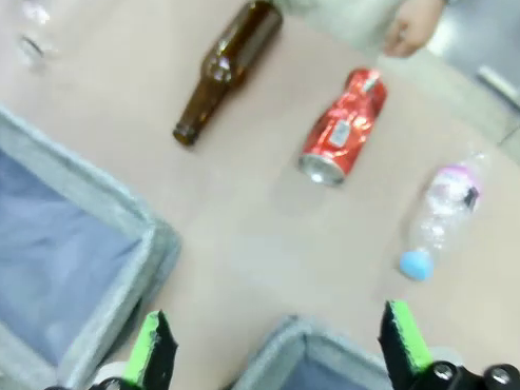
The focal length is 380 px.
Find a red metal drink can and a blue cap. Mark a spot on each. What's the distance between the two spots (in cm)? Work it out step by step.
Red metal drink can: pixel (339, 136), depth ≈ 36.0 cm
Blue cap: pixel (416, 265), depth ≈ 35.7 cm
Gap across the image ≈ 14.7 cm
Depth gap = 36.0 - 35.7 = 0.3 cm
Distance = √(gap across the image² + depth gap²) = √(14.7² + 0.3²) = 14.7 cm
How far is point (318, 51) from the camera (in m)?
0.44
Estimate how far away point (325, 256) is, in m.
0.39
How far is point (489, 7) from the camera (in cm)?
143.9
